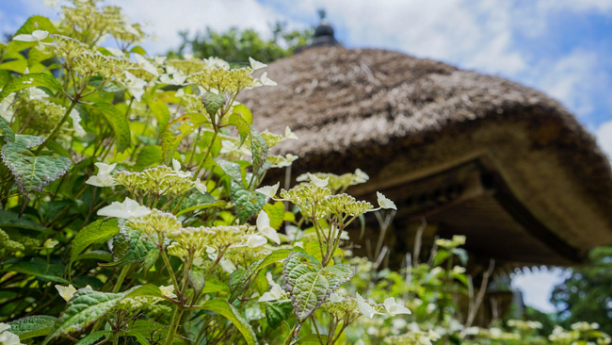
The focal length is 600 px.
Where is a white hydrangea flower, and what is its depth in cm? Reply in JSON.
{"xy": [124, 209], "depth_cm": 39.0}
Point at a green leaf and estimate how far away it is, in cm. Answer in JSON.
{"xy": [312, 282], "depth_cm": 40.7}
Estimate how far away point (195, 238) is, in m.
0.378
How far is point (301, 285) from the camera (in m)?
0.402
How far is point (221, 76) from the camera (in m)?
0.489
